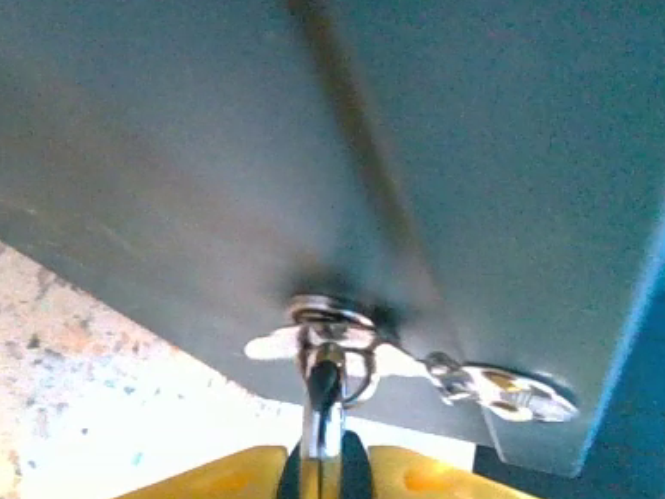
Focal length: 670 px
line length the small metal fitting @ x=327, y=331 to the metal shackle @ x=322, y=425: 0.011 m
the small metal fitting @ x=327, y=331 observed depth: 0.080 m
d(point x=375, y=496, point x=447, y=314): 0.023 m
the metal shackle @ x=322, y=425 camera depth: 0.076 m
Euclidean distance point x=251, y=449 to point x=335, y=441: 0.016 m
point x=231, y=486/point x=631, y=124 farther from lens: Point x=231, y=486
lens-to-point x=375, y=496 distance: 0.077 m
distance between point x=451, y=355 and point x=631, y=124: 0.052 m
